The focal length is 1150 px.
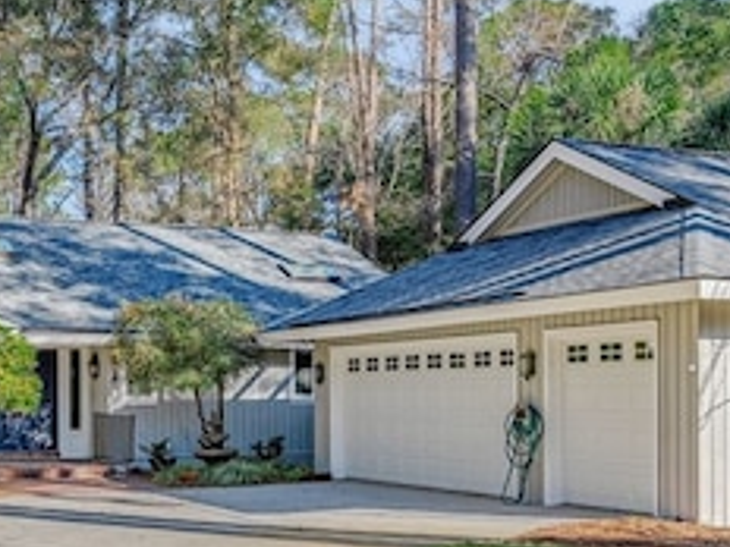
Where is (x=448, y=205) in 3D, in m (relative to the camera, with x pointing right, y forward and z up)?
(2.01, 30.15, 1.64)

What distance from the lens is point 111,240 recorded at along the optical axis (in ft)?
74.4

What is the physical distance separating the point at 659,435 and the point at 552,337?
75.0 inches

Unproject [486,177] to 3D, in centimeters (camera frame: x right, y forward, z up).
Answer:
(310, 3191, 246)

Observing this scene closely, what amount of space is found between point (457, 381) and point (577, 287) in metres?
3.06

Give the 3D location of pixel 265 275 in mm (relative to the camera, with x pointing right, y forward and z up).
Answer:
(-1936, 22219, -52)

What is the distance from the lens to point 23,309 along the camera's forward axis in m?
18.4

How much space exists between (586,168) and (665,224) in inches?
97.8

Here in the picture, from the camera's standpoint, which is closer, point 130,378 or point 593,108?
point 130,378

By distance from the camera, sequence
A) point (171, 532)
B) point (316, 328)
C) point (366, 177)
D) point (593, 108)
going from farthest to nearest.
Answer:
1. point (366, 177)
2. point (593, 108)
3. point (316, 328)
4. point (171, 532)

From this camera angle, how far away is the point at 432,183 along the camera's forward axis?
25.7 metres

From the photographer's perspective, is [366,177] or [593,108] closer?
[593,108]

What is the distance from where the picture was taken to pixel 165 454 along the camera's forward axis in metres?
17.7

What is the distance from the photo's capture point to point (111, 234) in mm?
23089

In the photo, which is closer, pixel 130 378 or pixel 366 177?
pixel 130 378

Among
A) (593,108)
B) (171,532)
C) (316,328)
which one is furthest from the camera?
(593,108)

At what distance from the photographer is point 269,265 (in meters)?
22.8

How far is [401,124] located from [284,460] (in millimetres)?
17527

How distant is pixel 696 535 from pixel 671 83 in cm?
1473

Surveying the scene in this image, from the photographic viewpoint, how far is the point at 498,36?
32.8 meters

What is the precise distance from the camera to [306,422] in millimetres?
19659

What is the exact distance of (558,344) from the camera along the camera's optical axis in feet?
43.4

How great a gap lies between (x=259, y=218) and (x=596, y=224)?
2181 cm
